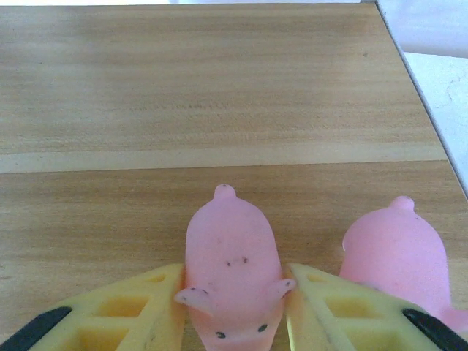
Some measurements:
- Up or down in image to aim the fingers at the pink toy at (395, 255): up
- the pink toy at (395, 255) left/right from fingers: right: 4.5 centimeters
